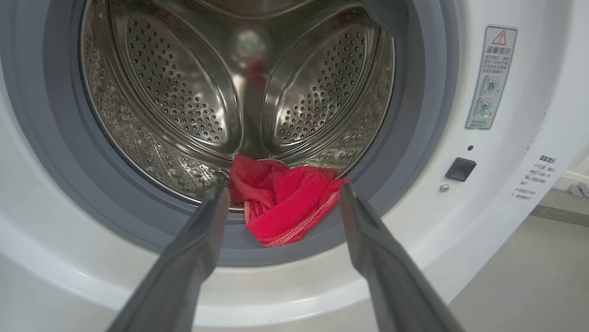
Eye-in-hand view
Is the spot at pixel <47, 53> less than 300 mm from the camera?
Yes.

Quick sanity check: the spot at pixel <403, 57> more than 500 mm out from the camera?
No.

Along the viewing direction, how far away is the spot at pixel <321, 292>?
Roughly 33.8 cm from the viewpoint.

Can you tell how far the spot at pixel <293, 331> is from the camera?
34.7 cm.

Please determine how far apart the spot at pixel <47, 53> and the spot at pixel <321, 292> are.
About 34.9 cm.

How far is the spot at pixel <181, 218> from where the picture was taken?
Somewhere near 31.4 cm.

